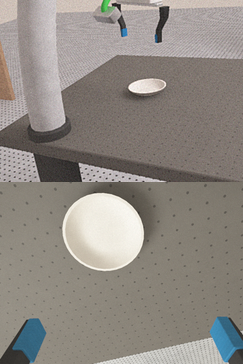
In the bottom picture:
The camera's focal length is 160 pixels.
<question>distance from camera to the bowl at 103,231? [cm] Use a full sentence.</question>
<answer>From the lens, the bowl at 103,231 is about 19.9 centimetres away.</answer>
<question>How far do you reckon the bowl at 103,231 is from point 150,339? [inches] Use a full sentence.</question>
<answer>The vector from the bowl at 103,231 to point 150,339 has a length of 9.6 inches.</answer>
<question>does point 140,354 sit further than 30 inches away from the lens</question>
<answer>yes</answer>
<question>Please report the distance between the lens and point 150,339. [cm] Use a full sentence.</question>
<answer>The camera is separated from point 150,339 by 33.1 centimetres.</answer>
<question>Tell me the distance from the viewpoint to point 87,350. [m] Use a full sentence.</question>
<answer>From where the picture was taken, point 87,350 is about 0.351 metres away.</answer>
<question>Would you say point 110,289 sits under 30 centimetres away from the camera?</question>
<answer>yes</answer>
